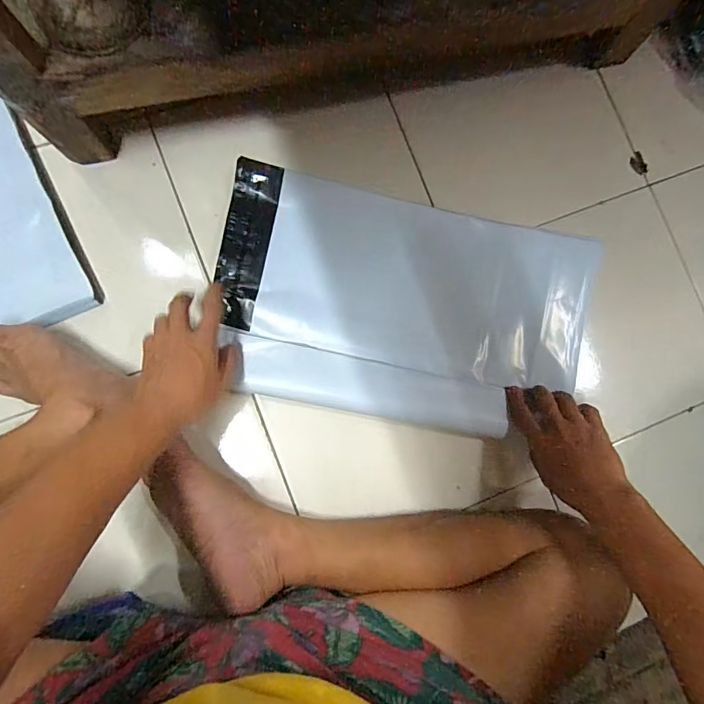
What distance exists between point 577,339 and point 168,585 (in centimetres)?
57.4

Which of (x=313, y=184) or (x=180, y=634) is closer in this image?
(x=180, y=634)

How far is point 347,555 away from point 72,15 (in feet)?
1.849

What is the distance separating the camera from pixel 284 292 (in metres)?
0.533

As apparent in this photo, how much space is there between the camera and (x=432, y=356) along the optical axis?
1.715ft

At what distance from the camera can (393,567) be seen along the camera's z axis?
1.503ft

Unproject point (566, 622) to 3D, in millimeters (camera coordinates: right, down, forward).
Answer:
(199, 251, 387)

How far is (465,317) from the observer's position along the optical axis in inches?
21.04

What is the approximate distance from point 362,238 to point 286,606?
41.7cm

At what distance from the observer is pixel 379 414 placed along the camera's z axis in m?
0.518

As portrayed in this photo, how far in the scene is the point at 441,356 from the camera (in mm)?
524

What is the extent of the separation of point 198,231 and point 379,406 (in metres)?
0.308

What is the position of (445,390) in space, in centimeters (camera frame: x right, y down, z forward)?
(11.3, 4.7, 51.1)

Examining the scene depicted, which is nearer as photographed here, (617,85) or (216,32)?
(216,32)

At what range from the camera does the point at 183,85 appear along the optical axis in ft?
1.512

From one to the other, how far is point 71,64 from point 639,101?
2.474 ft

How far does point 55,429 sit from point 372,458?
1.062 feet

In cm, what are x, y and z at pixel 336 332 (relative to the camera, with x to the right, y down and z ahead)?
(-1.8, -2.3, 52.8)

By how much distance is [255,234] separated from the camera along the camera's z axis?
20.88 inches

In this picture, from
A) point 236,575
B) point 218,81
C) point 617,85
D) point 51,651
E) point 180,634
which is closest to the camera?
point 51,651

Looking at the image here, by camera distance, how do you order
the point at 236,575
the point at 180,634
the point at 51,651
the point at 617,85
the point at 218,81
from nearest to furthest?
1. the point at 51,651
2. the point at 180,634
3. the point at 236,575
4. the point at 218,81
5. the point at 617,85

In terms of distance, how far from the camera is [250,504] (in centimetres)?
46.2

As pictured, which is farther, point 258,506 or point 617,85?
point 617,85
